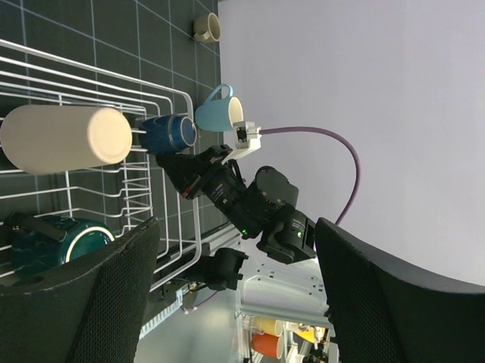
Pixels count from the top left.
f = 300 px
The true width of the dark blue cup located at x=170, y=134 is 6.4 centimetres.
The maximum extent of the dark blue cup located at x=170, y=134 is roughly 9.6 centimetres.
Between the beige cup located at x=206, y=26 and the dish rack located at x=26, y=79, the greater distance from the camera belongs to the beige cup.
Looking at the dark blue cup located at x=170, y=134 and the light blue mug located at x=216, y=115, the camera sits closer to the dark blue cup.
